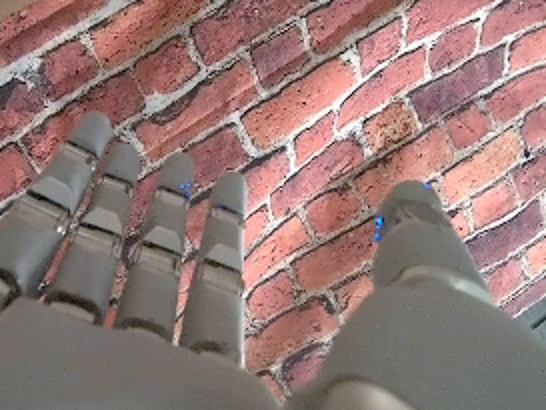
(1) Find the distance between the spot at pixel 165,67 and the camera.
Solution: Depth: 63.1 centimetres.
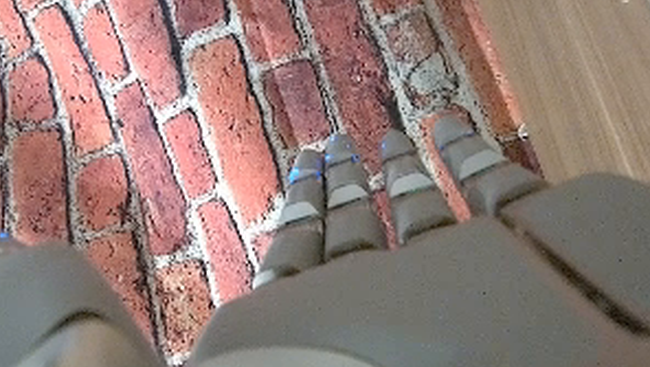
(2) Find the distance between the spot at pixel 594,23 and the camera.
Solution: Depth: 32.8 centimetres.
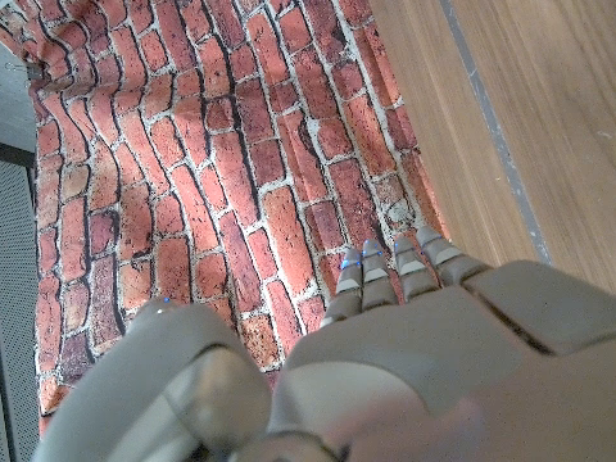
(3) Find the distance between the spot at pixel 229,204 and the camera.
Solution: Depth: 58.4 centimetres.
